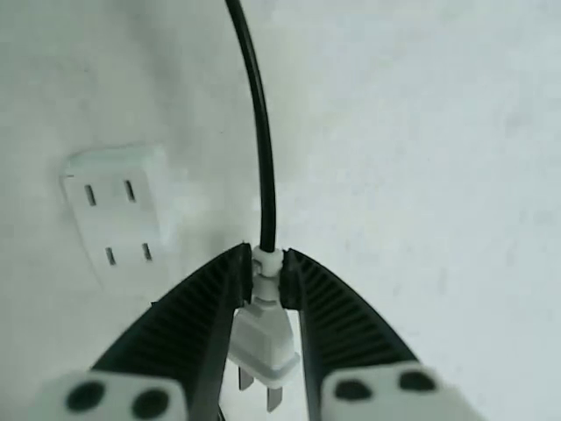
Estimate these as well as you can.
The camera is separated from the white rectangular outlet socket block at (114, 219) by 6 inches.
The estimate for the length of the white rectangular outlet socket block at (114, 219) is 2 inches.
